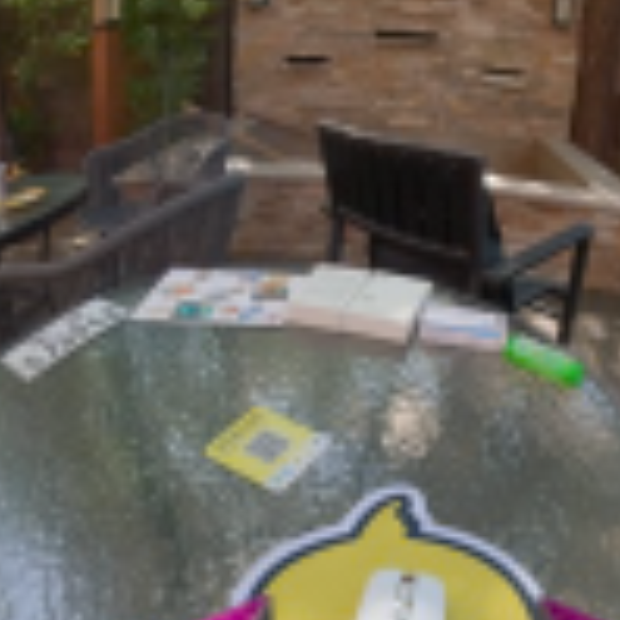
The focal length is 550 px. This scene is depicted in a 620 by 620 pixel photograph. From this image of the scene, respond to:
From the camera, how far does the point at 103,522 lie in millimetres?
397

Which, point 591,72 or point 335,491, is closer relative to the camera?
point 335,491

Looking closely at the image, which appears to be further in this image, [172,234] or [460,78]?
[460,78]

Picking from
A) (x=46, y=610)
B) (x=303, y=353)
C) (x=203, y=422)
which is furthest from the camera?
(x=303, y=353)

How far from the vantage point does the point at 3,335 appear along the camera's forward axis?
1029 mm

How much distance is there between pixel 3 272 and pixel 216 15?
132.68 inches

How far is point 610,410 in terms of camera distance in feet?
1.649

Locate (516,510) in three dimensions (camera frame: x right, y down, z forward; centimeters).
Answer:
(16.3, 15.7, 39.3)

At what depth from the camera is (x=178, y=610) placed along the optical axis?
0.326 meters

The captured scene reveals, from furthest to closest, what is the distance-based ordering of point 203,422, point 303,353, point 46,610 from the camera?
point 303,353
point 203,422
point 46,610

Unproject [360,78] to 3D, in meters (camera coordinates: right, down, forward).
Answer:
(0.315, -1.786, 3.924)

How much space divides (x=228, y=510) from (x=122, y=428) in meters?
0.156

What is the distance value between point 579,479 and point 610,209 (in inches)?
89.02

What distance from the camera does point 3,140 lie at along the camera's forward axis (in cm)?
371.6

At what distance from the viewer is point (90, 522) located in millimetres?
396

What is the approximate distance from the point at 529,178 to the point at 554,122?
534 millimetres

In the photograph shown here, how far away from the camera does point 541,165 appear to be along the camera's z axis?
11.883 feet

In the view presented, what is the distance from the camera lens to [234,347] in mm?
622

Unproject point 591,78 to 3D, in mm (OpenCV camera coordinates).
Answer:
(1989, -1847, 3468)

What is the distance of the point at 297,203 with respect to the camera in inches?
99.68

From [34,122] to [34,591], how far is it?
4486 millimetres

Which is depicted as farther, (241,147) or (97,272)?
(241,147)

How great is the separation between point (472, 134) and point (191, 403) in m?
3.976
